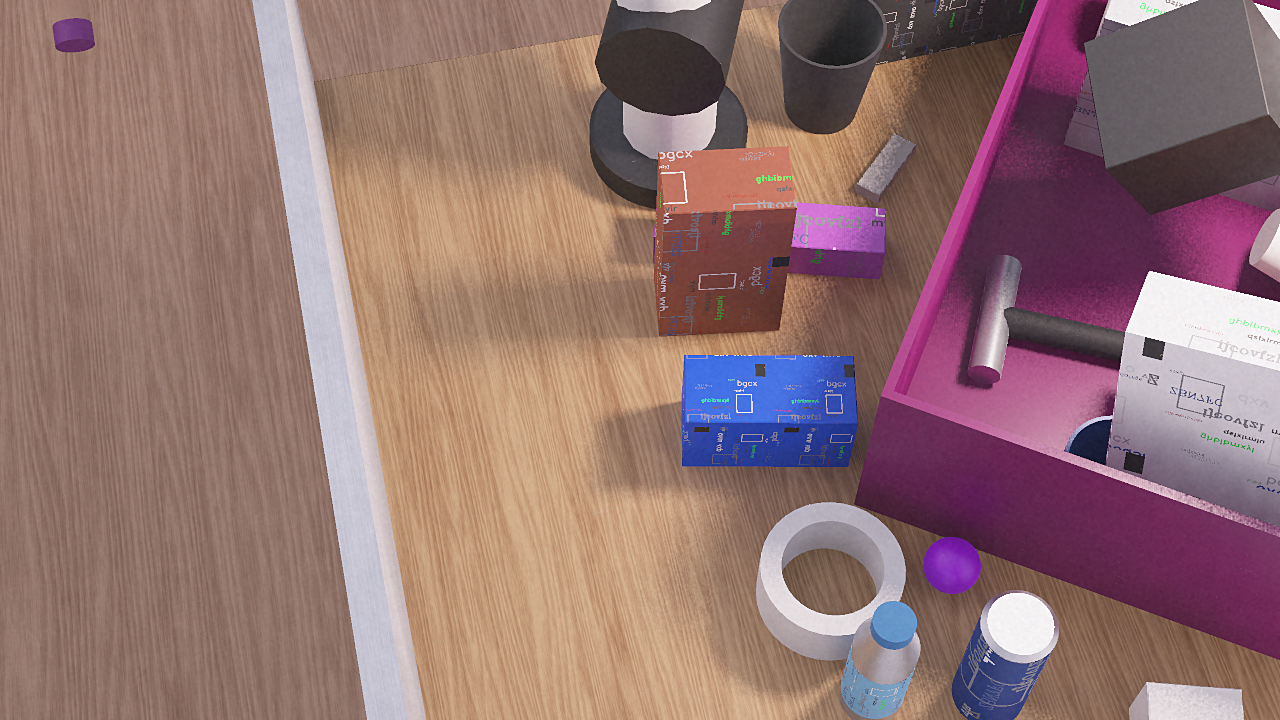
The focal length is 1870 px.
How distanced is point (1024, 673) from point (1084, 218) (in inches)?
18.91

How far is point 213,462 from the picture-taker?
236.0 centimetres

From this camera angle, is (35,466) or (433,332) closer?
(433,332)

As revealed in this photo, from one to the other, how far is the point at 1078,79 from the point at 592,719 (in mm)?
735

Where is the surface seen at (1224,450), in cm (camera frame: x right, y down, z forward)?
(40.5, 6.3, 129.8)

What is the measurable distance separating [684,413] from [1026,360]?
0.981 feet

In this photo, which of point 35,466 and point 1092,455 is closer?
point 1092,455

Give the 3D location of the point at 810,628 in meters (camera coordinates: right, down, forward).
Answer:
(0.123, 0.194, 1.353)

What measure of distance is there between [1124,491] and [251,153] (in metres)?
1.627

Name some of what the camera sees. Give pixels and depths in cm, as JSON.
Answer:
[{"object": "block", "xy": [886, 168], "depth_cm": 160.8}, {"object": "box", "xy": [723, 239], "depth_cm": 141.9}]

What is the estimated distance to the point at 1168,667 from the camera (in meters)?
1.392

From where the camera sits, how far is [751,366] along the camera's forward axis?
4.713 ft

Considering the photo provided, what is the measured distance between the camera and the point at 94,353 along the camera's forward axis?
2.439 meters

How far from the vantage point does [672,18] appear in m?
1.422

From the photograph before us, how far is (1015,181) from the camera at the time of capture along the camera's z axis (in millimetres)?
1616

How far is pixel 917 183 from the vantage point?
5.305 ft

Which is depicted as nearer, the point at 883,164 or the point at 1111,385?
the point at 1111,385

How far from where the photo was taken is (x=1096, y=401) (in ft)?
4.936
